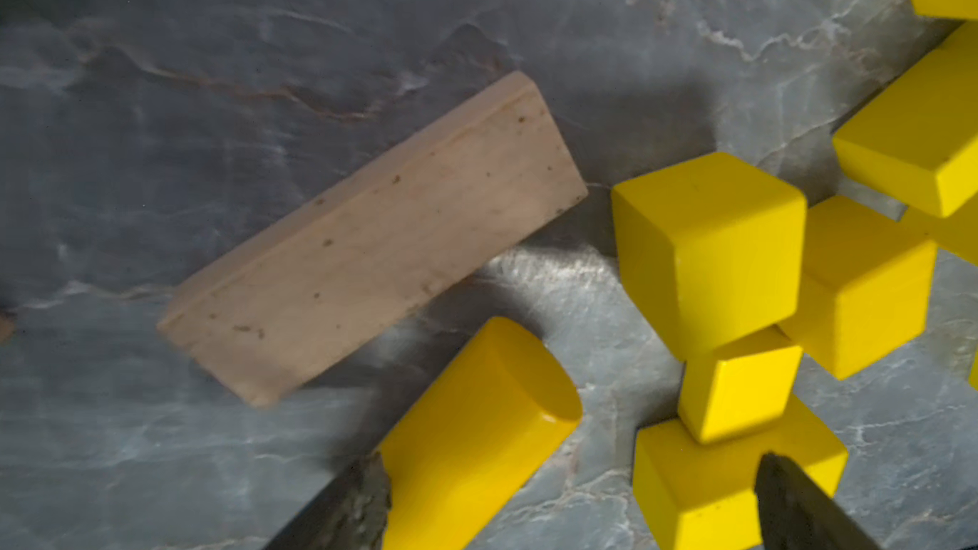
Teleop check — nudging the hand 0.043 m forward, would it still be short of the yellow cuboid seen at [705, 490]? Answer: No
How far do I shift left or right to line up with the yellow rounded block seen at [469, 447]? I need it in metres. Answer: Left 0.02 m
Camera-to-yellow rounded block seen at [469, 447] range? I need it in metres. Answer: Around 0.10 m
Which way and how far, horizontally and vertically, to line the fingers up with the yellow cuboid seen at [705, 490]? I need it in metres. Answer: Right 0.04 m, down 0.04 m
